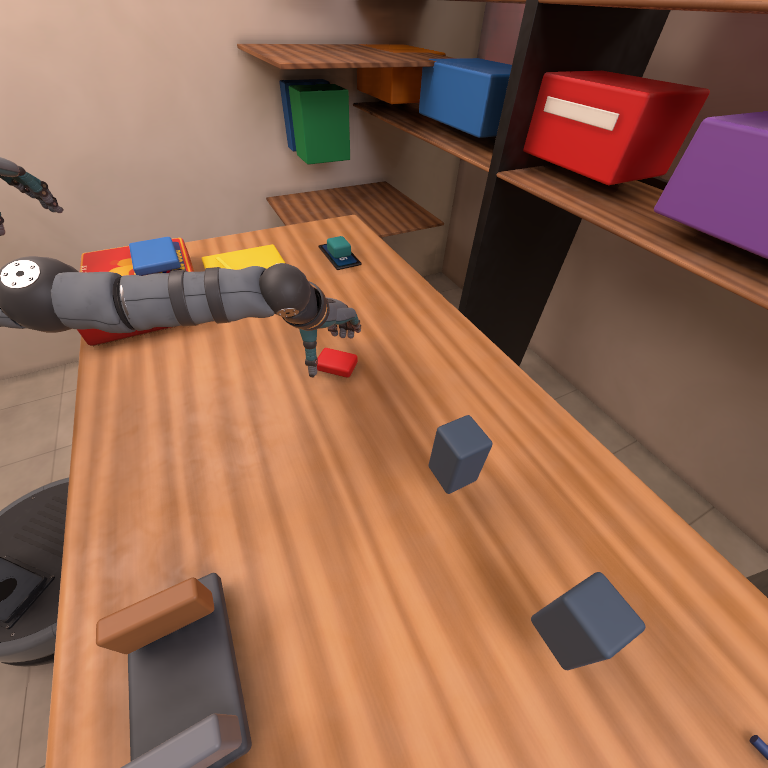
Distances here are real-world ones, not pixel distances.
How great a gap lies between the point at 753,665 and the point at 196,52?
1.940 metres

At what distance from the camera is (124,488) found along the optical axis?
0.506 m

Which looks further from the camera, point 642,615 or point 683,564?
point 683,564

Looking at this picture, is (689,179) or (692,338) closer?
(689,179)

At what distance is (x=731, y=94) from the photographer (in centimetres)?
95.4

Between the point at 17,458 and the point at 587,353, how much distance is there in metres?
2.309

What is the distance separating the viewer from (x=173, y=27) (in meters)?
1.160

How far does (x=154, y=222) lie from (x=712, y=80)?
74.83 inches

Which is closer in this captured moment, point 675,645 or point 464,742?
point 464,742

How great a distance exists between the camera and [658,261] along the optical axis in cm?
123.0

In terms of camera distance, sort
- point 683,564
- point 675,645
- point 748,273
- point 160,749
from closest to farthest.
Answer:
point 160,749
point 675,645
point 683,564
point 748,273

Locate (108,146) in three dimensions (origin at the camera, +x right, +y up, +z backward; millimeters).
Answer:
(-967, 834, -1274)

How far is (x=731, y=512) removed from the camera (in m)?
1.269

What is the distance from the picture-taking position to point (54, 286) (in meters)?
0.373

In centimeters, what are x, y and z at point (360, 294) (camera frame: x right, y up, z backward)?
(-5.6, 21.2, -86.0)

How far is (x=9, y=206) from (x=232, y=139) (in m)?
0.802

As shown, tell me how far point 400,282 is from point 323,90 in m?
0.872

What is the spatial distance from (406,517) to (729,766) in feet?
1.229

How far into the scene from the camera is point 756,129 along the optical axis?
54.0 cm

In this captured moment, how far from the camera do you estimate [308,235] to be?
1062 millimetres

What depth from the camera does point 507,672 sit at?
381mm

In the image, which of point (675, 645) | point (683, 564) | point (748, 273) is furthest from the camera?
point (748, 273)

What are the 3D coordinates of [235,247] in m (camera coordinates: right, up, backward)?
(-0.408, 0.375, -0.997)
